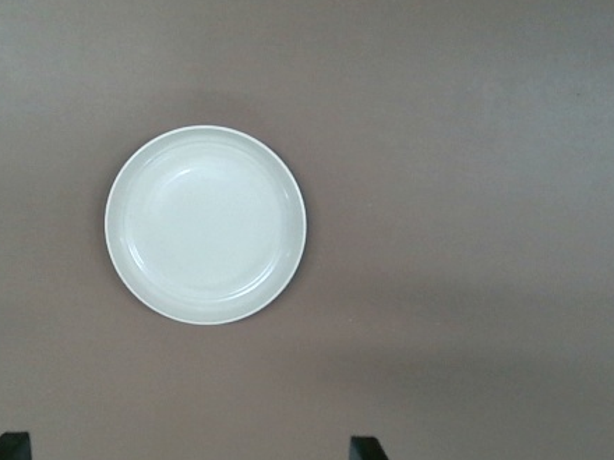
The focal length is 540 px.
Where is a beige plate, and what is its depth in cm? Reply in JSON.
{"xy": [207, 226], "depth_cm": 55.6}
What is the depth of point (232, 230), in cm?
55.7
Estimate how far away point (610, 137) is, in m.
0.537
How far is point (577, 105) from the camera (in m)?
0.532
